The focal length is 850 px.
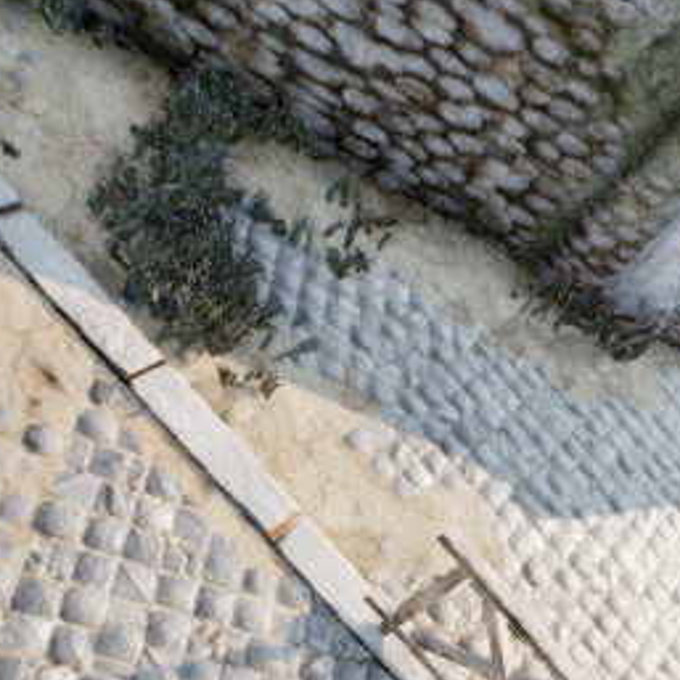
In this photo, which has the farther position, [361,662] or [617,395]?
[617,395]

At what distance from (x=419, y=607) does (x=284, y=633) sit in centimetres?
92

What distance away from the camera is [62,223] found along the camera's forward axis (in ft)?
22.2

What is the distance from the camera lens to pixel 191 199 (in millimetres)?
7250

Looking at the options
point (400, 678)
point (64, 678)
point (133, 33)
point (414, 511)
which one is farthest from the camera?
point (133, 33)

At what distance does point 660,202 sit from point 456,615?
4.56 m

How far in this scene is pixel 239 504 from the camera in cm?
587

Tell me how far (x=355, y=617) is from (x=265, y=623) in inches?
25.3

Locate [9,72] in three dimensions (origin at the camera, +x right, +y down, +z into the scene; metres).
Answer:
(-2.40, -1.86, 7.44)

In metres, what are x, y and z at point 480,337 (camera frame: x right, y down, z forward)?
(1.36, 0.02, 8.21)

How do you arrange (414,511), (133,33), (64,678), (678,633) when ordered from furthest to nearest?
(133,33), (678,633), (414,511), (64,678)

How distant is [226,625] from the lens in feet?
17.5

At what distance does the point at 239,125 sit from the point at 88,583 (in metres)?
4.56

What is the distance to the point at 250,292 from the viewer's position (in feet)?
22.5

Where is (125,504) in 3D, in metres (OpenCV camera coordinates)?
(-1.35, 1.09, 5.59)

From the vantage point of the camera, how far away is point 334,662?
5.48m

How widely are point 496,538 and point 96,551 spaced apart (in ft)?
10.3

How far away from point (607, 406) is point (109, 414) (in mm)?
4955

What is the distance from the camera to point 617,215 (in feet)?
27.7

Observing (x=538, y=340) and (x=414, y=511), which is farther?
(x=538, y=340)

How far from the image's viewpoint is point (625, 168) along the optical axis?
8268 millimetres

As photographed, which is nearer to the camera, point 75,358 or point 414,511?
point 75,358

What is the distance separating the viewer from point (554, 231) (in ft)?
29.1
